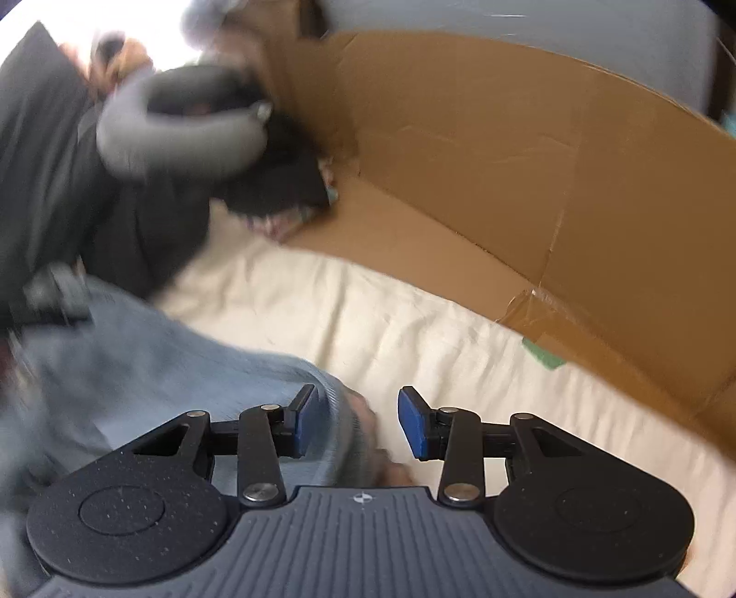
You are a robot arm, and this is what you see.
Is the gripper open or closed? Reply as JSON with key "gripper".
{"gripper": "open"}
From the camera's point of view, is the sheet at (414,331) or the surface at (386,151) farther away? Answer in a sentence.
From the camera's viewpoint, the farther of the surface at (386,151) and the sheet at (414,331) is the surface at (386,151).
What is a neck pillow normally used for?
It is used to support the neck while resting or travelling.
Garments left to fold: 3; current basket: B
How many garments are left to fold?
There are 3 garments left to fold.
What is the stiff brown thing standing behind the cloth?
It is a piece of cardboard, likely the side of a box.
